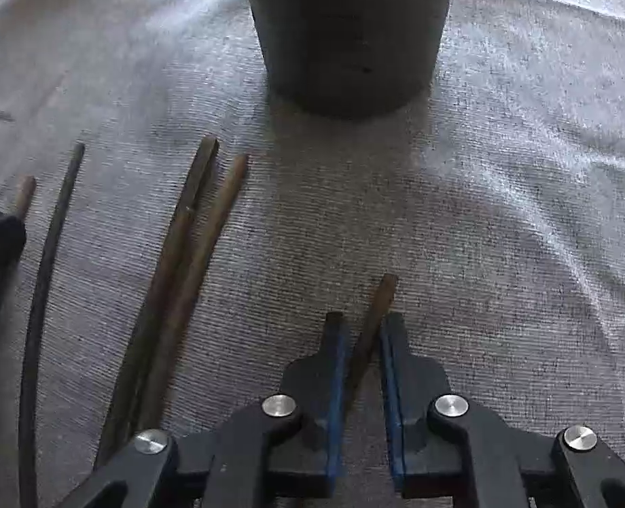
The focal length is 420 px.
[request] Which is at a greater distance from the camera, the surface at 325,307 or the surface at 418,92?
(A) the surface at 418,92 (B) the surface at 325,307
[reply] A
[request] Guess how far the surface at 525,478 is from the lens.
(A) 4.4 centimetres (B) 6.5 centimetres
[reply] B
[request] The surface at 270,129 closer than 10 centimetres to the lens?
(A) Yes (B) No
[reply] B
[request] Along the viewing direction, how far away is the surface at 591,126?
(A) 55.8 centimetres (B) 28.5 centimetres (C) 14.6 centimetres
[reply] C
[request] Find the distance between the surface at 318,264 and the camera.
(A) 7.8 centimetres (B) 13.9 centimetres
[reply] B
[request] Please estimate how far the surface at 591,126 lies from the surface at 610,339.
(A) 14.1 centimetres (B) 21.4 centimetres (C) 9.3 centimetres (D) 6.1 centimetres
[reply] C
[request] How far is it from the surface at 418,92 over to the surface at 525,478?
(A) 6.8 centimetres (B) 14.2 centimetres (C) 29.7 centimetres
[reply] B
